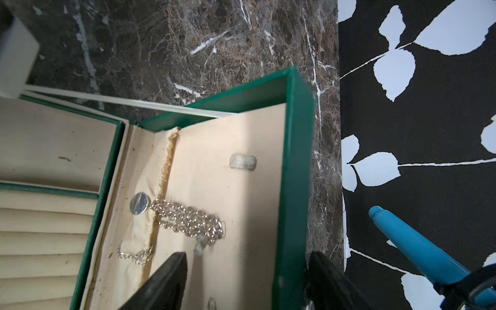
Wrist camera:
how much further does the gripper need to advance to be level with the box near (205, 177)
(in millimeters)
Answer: 39 mm.
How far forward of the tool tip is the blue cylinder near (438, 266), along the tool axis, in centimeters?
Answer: 5.1 cm.
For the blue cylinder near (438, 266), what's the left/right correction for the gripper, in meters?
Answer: Right by 0.195 m.
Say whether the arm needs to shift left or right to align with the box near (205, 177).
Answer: Left.
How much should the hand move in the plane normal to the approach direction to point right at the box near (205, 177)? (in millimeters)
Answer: Left by 28 mm / up by 24 mm.
